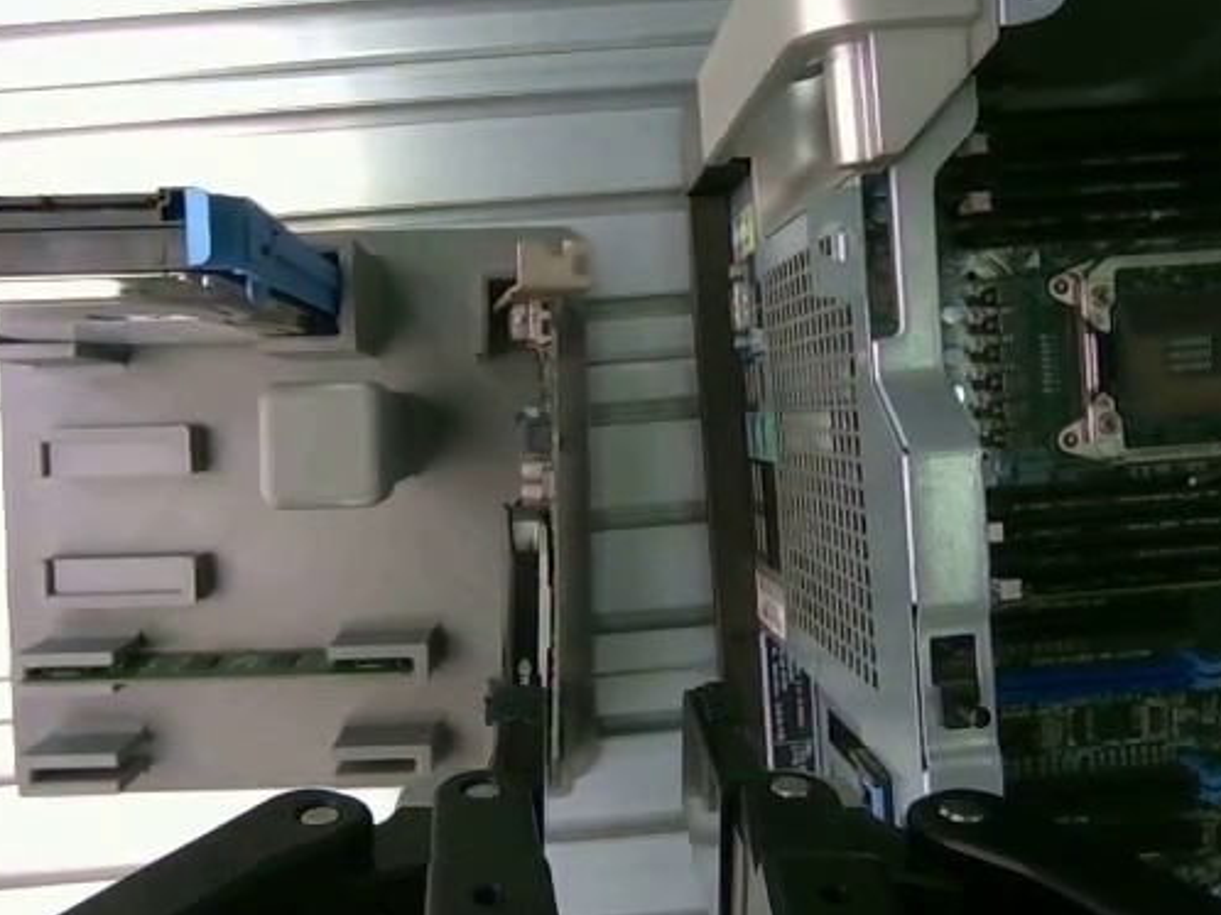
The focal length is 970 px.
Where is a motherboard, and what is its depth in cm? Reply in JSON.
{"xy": [1151, 283], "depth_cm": 35.0}
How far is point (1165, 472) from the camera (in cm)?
35.1
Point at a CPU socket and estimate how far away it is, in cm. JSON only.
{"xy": [1190, 337], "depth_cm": 35.0}
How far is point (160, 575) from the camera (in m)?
0.348
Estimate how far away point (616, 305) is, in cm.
36.7
